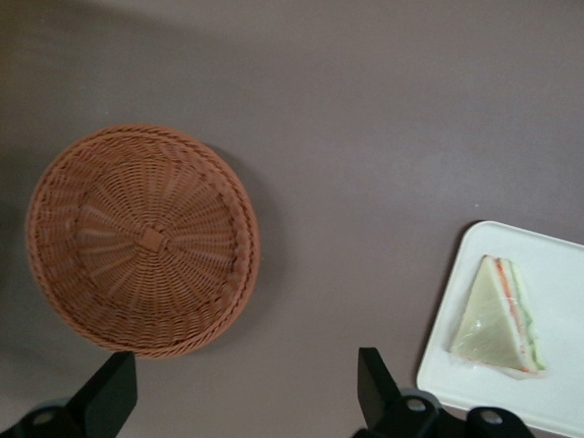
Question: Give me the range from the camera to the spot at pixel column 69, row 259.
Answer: Approximately 510 millimetres.

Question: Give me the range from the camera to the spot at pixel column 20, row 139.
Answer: Approximately 521 millimetres.

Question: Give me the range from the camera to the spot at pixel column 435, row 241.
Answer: Approximately 508 millimetres.

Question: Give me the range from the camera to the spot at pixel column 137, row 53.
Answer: Approximately 501 millimetres.

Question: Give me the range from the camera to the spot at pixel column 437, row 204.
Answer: Approximately 502 millimetres.

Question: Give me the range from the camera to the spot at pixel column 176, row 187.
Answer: Approximately 501 millimetres.

